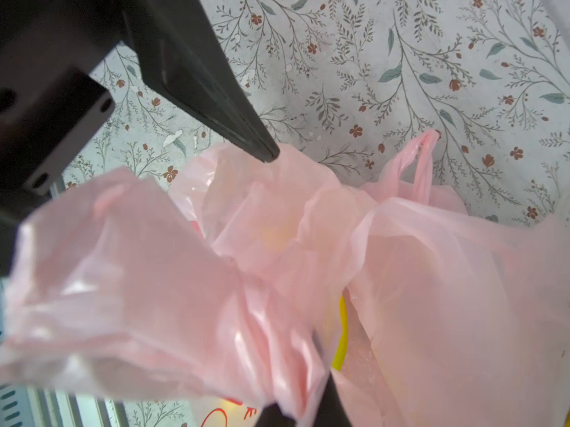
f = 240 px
> How far off is the spot at pixel (324, 72) from whoever took this picture?
Roughly 32.5 centimeters.
> Camera-to-spot at pixel (318, 113) range?
Roughly 31.9 centimeters.
> Tell me the distance between the camera and the spot at pixel (344, 81).
Roughly 32.2 centimeters.
> How far off is the spot at pixel (279, 18) from whoever took this picture?
Roughly 34.0 centimeters.
